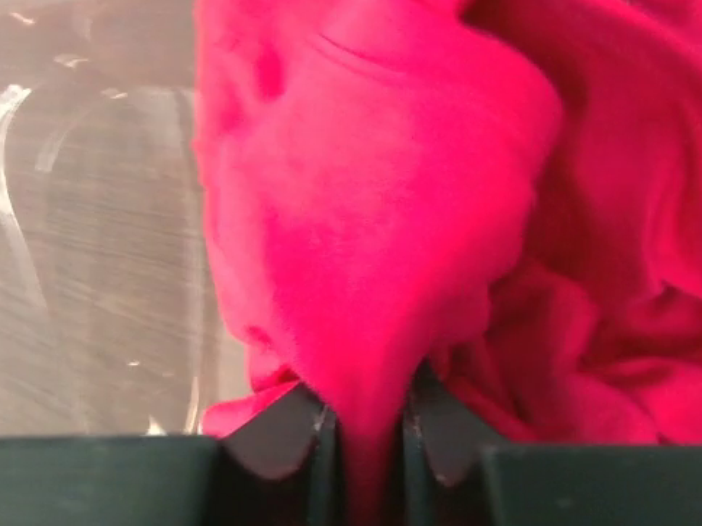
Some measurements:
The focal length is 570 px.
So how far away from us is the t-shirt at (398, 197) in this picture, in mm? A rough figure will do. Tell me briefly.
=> Maybe 103mm.
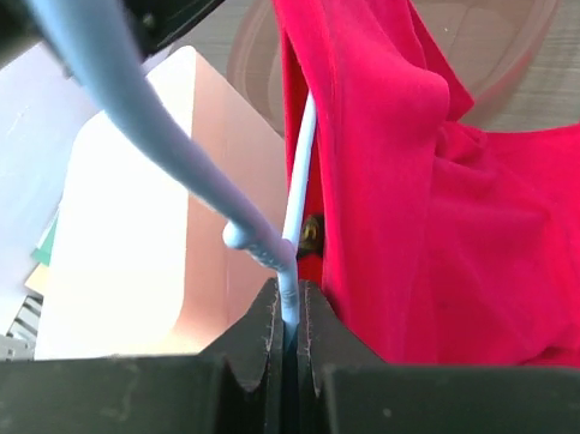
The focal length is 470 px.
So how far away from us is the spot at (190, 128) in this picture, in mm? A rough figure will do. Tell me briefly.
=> Maybe 383mm.
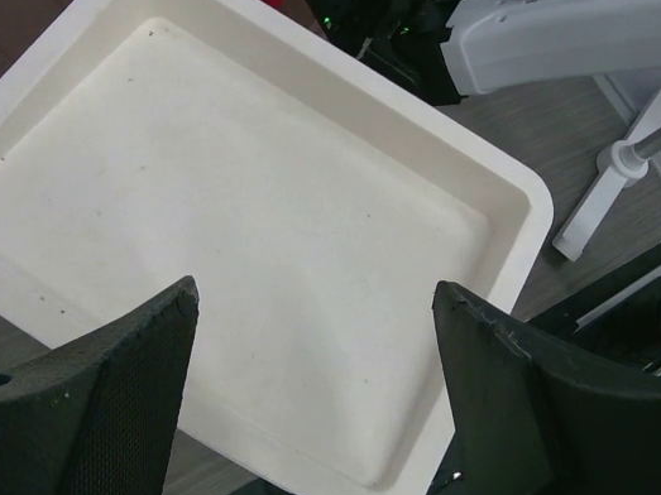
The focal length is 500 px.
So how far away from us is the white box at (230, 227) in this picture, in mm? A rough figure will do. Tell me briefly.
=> Maybe 258mm.
